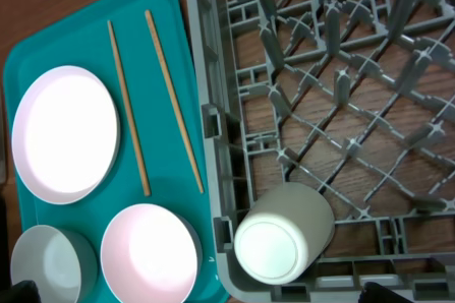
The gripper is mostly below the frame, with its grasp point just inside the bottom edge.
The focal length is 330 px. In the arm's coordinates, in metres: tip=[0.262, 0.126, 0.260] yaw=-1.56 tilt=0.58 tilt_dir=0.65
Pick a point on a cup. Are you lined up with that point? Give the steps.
Cup: pixel (282, 236)
Where the gripper would land: (276, 232)
Offset right in the image ≈ 0.004 m
Offset up in the image ≈ -0.002 m
Image right, in the arm's axes = (cos(yaw), sin(yaw)) = (cos(-1.56), sin(-1.56)) = (0.011, -1.000)
Image up, in the arm's axes = (-sin(yaw), cos(yaw)) = (1.000, 0.011)
Move = offset right · image right + offset up · image up = 0.004 · (0.011, -1.000) + (-0.002) · (1.000, 0.011) = (-0.002, -0.004) m
New position = tip + move = (0.262, 0.126) + (-0.002, -0.004) = (0.260, 0.122) m
Length of the move = √((-0.002)² + (-0.004)²) = 0.004 m
Lined up (within 0.02 m)? 0.004 < 0.02, so yes
